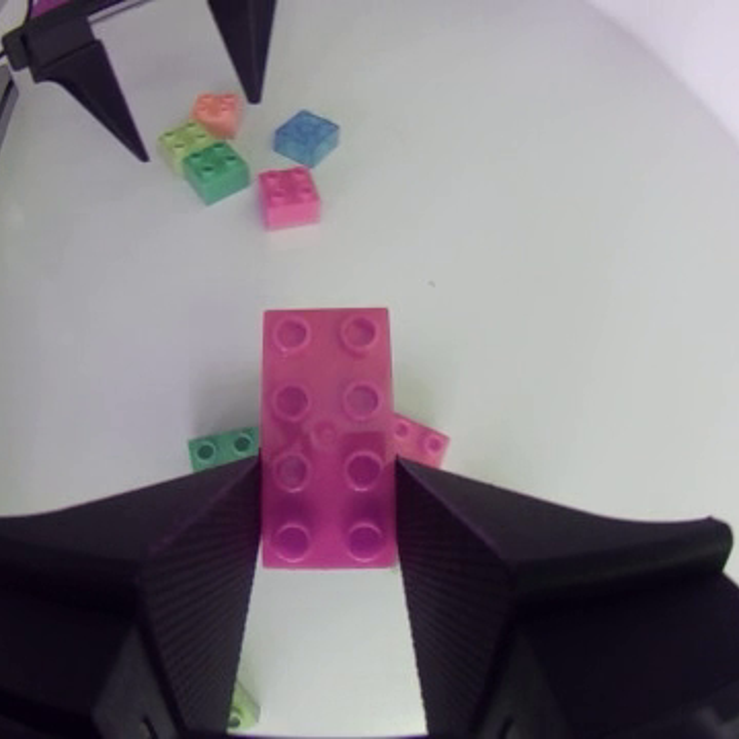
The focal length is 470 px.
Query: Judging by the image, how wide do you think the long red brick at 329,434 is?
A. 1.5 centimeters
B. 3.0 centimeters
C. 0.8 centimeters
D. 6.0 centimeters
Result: B. 3.0 centimeters
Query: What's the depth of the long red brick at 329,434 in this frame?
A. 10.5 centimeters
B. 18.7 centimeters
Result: A. 10.5 centimeters
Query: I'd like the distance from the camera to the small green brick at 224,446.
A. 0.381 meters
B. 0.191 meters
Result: B. 0.191 meters
